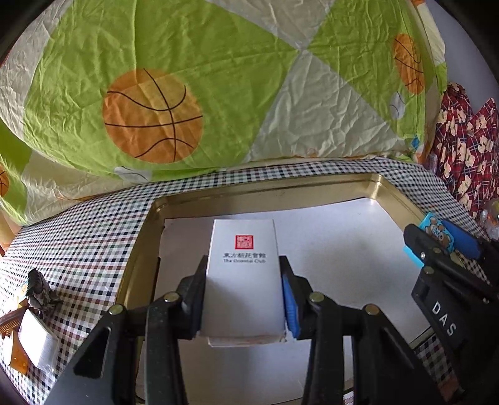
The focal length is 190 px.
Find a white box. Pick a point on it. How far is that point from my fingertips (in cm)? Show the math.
Where the fingertips would meet: pixel (243, 262), depth ≈ 13.1 cm
White box: pixel (243, 280), depth ≈ 9.4 cm
Ahead = object depth − fingertip depth = 9.4 − 13.1 = -3.7 cm
Right of the fingertips ≈ 0.0 cm
Down from the fingertips ≈ 0.0 cm
Distance = √(ahead² + right² + down²) = √((-3.7)² + 0.0² + 0.0²) = 3.7 cm
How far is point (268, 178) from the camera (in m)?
0.310
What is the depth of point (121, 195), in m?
0.314
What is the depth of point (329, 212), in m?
0.219
